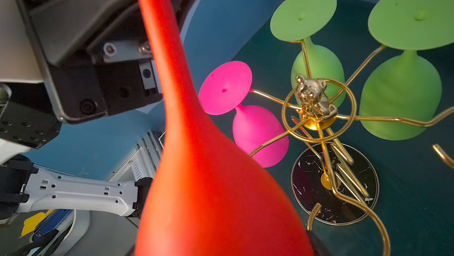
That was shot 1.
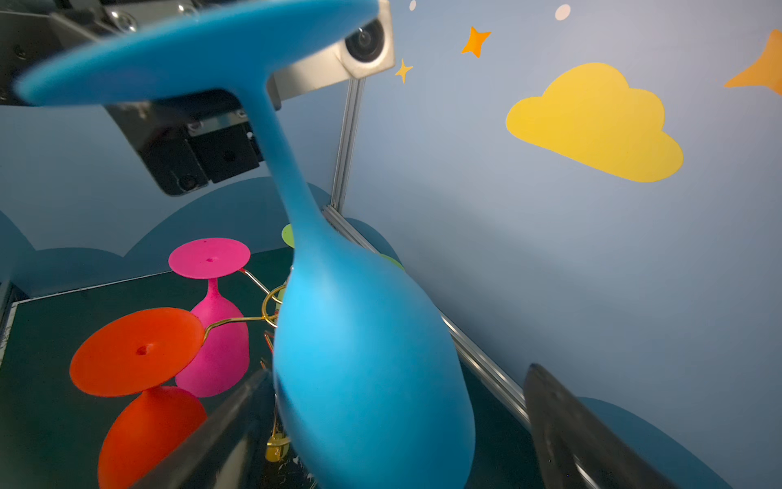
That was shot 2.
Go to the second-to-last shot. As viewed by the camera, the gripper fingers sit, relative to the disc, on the left.
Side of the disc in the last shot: left.
